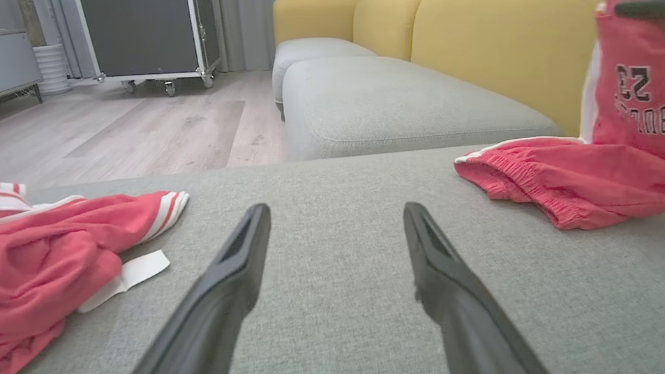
(1) How distant is the point at (139, 15) from the point at (577, 344)? I need it in centimetres. Tell me briefly.
Solution: I'd say 279.2cm.
(2) Depth of the point at (466, 12) from the viewer? I need it in centimetres. Tell me briefly.
Solution: 115.6cm, roughly.
(3) Estimate the camera's range to the point at (496, 204). I need it in centimetres. Tell me briefly.
Solution: About 31.6cm.
(4) Quick one: the point at (139, 15) or the point at (44, 22), which is farther out from the camera? Tell me briefly.
Solution: The point at (44, 22) is farther.
(5) Checking: how far is the point at (496, 204) from the point at (585, 180)? I need it in centimetres. Tell me briefly.
Solution: Around 7.2cm, point to point.
